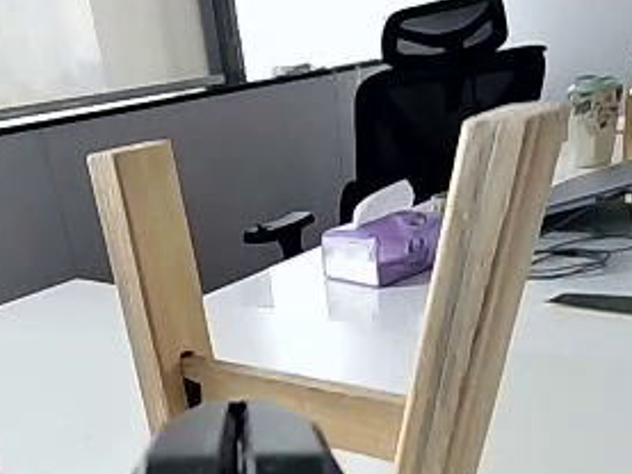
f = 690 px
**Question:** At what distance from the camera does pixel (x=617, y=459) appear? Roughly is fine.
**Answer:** Approximately 0.42 meters

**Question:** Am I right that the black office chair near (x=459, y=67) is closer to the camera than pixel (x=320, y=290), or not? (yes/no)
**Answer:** No

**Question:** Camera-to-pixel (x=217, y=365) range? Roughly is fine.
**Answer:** Approximately 0.28 meters

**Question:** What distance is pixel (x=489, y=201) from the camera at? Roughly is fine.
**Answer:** Approximately 0.21 meters

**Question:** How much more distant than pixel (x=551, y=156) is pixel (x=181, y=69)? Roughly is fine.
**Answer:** Approximately 1.85 meters

